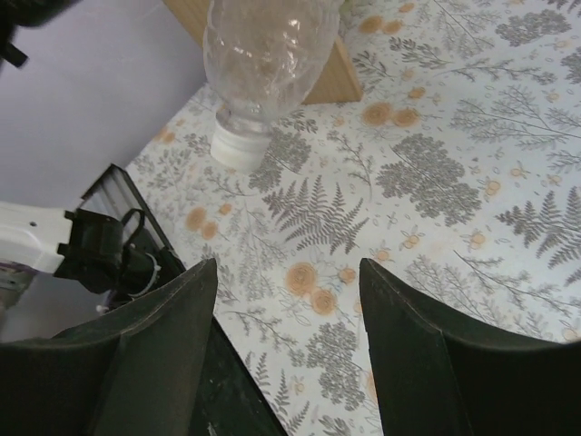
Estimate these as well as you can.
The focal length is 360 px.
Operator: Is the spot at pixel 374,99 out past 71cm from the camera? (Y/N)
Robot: N.
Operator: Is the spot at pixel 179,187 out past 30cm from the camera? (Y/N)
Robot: Y.
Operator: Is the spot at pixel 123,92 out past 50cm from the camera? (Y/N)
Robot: Y.
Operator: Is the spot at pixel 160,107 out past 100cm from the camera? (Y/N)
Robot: N.
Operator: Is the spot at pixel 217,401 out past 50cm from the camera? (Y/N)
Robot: N.
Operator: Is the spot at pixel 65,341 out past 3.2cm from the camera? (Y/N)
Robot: Y.
